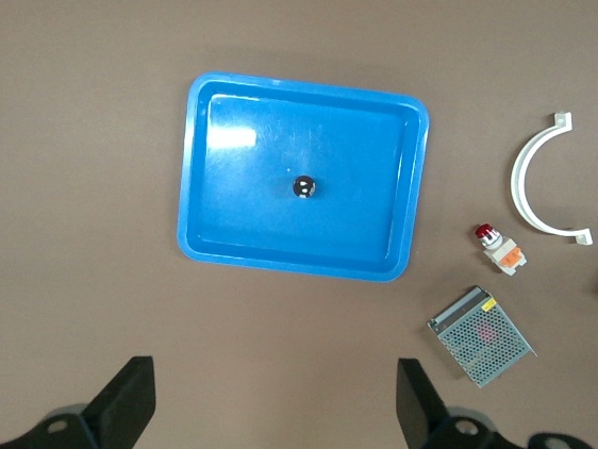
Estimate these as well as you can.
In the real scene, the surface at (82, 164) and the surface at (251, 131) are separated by 25.3 cm, point to point.
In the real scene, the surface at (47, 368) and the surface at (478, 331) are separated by 66.4 cm, point to point.
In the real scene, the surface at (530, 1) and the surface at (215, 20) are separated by 44.7 cm, point to point.
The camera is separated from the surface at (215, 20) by 57.8 cm.
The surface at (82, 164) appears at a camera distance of 60.2 cm.
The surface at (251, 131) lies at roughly 59.7 cm from the camera.
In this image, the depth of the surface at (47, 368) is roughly 64.3 cm.
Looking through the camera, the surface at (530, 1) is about 57.9 cm away.
